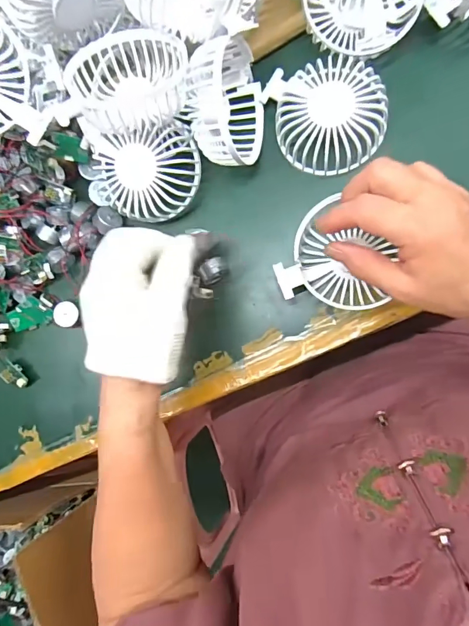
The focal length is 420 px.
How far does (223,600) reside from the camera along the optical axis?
25.2 centimetres

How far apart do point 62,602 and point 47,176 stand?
1.285ft

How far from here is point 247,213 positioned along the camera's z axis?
0.372 m

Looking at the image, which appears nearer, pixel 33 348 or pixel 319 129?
pixel 319 129

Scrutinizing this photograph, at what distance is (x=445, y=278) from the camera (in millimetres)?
233

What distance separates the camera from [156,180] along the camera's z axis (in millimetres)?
334

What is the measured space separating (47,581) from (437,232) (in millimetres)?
437

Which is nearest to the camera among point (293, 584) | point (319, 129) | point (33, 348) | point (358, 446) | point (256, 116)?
point (293, 584)

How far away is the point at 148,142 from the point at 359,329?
0.223 m

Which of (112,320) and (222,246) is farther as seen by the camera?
(222,246)

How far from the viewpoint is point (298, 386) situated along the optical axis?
44.9 cm

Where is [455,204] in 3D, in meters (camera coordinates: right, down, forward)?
(0.121, -0.060, 0.232)

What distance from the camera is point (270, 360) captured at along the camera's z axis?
1.159 feet

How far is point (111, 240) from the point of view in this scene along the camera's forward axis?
27.7 centimetres

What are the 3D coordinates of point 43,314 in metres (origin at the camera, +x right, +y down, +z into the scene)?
(-0.178, 0.001, 0.386)

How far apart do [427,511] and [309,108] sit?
284 millimetres

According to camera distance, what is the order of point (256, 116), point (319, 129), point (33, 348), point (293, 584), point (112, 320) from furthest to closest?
1. point (33, 348)
2. point (256, 116)
3. point (319, 129)
4. point (112, 320)
5. point (293, 584)

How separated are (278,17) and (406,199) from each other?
22.7 centimetres

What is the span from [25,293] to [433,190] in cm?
34.4

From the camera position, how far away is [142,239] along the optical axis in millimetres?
272

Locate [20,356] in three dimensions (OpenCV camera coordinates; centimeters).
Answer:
(-20.7, 4.2, 40.1)

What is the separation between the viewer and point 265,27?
35.9 cm
